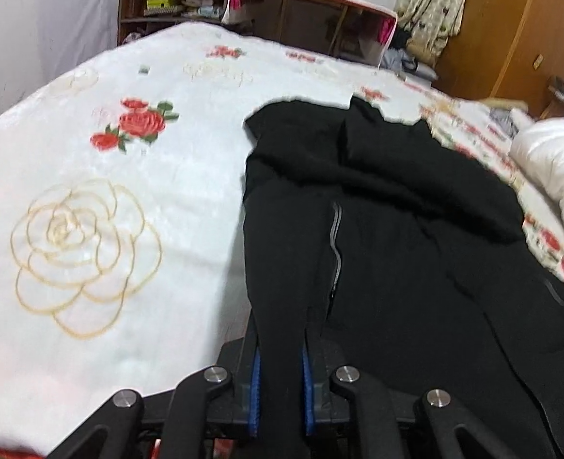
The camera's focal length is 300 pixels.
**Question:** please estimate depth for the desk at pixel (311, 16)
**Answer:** Roughly 1.573 m from the viewpoint.

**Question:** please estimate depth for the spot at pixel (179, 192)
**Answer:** Roughly 0.352 m from the viewpoint.

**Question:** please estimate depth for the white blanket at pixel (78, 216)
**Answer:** Roughly 0.284 m from the viewpoint.

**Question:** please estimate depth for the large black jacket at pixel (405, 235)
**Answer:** Roughly 0.333 m from the viewpoint.

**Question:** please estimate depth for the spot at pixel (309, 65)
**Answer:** Roughly 0.930 m from the viewpoint.

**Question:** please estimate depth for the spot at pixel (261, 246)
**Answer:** Roughly 0.264 m from the viewpoint.

